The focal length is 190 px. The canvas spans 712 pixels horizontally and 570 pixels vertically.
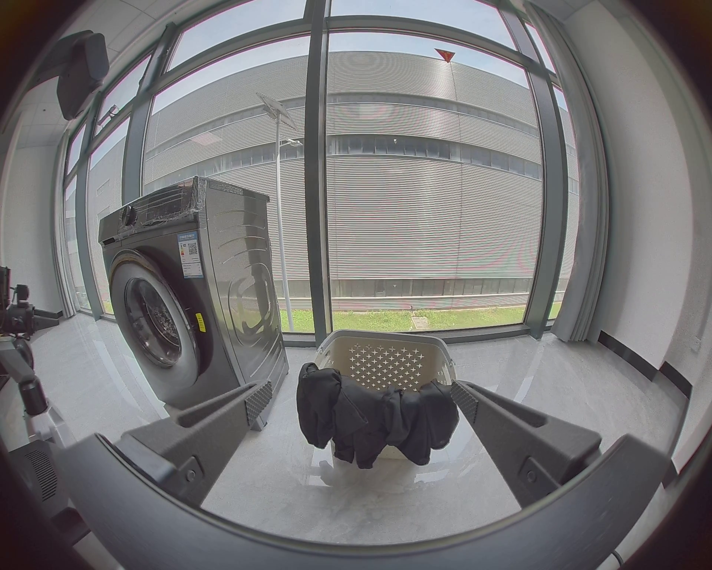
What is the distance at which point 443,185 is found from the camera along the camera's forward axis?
918 mm

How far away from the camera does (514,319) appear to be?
1.17 m

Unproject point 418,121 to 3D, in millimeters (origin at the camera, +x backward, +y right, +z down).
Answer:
(-801, 329, -864)

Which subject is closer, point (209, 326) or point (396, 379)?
point (209, 326)

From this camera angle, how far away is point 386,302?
1120 mm

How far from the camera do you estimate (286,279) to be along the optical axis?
3.510 feet

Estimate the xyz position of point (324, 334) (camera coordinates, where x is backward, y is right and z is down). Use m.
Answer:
(-1.008, -0.173, 0.265)

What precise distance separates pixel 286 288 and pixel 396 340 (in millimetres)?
737

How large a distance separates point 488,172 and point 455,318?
3.012ft

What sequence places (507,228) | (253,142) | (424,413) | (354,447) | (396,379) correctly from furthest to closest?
(507,228), (253,142), (396,379), (354,447), (424,413)

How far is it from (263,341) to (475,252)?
1186 millimetres

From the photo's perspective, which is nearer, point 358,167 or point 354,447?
point 354,447

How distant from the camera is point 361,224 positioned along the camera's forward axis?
3.239ft

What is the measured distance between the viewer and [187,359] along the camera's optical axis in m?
0.42

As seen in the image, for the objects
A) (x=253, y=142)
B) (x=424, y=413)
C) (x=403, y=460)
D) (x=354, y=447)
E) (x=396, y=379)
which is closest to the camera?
(x=424, y=413)

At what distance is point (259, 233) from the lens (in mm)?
641

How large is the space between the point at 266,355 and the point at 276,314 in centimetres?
18.5

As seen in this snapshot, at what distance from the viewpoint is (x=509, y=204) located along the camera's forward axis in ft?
3.07

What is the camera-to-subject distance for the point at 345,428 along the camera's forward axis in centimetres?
38.3

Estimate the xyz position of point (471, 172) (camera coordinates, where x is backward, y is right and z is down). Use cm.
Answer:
(-88.8, 64.7, -62.8)

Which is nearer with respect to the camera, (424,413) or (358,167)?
(424,413)

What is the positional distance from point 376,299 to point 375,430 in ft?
2.57

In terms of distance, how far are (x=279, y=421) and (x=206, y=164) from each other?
1416 millimetres
